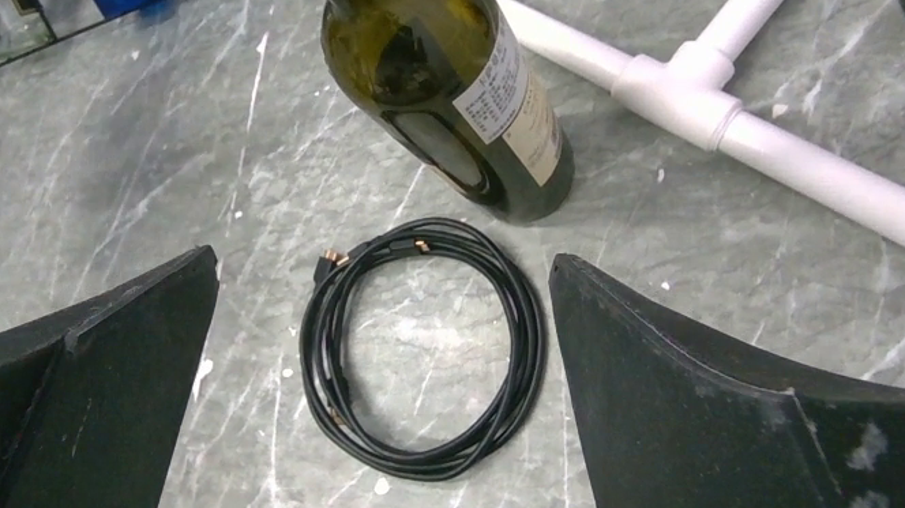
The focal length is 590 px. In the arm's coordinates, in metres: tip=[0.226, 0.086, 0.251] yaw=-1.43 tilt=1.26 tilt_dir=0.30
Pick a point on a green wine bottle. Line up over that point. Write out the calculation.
Green wine bottle: pixel (419, 42)
Spot straight below the gripper: (576, 346)
Gap right in the image ~ -0.008 m
Gap up in the image ~ 0.094 m
Image right, in the arm's axes = (cos(yaw), sin(yaw)) = (cos(-1.43), sin(-1.43)) = (0.140, -0.990)
Image up, in the arm's axes = (-sin(yaw), cos(yaw)) = (0.990, 0.140)
Move = gap right * image right + gap up * image up = -0.008 * (0.140, -0.990) + 0.094 * (0.990, 0.140) = (0.092, 0.021) m
New position = tip + move = (0.226, 0.086) + (0.092, 0.021) = (0.318, 0.107) m
Distance to move = sqrt(0.092**2 + 0.021**2) = 0.094 m
Lined up before moving (within 0.02 m)? 0.094 >= 0.02, so no
